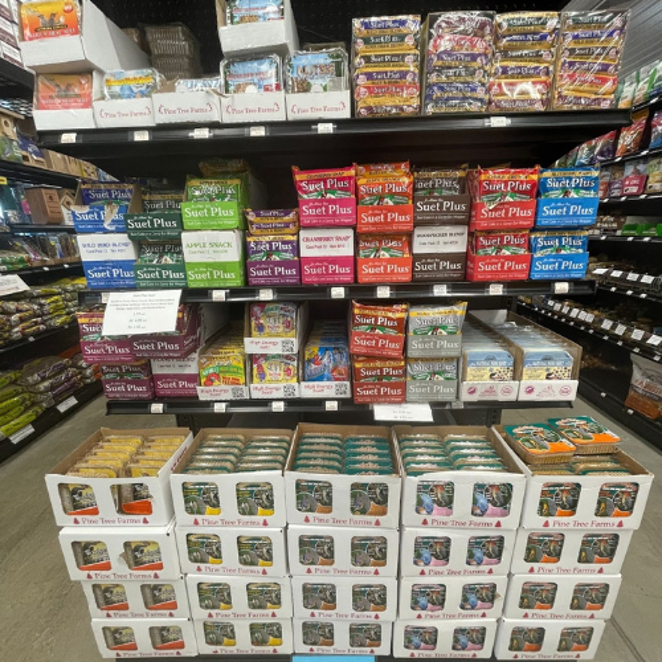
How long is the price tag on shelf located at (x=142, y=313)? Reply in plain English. It comes to about 0.191 meters.
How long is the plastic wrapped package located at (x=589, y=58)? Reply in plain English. It comes to about 0.232 meters.
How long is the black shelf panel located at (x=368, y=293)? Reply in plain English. It comes to about 1.350 meters.
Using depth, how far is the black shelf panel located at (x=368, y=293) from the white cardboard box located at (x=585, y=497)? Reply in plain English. My estimate is 0.709 meters.
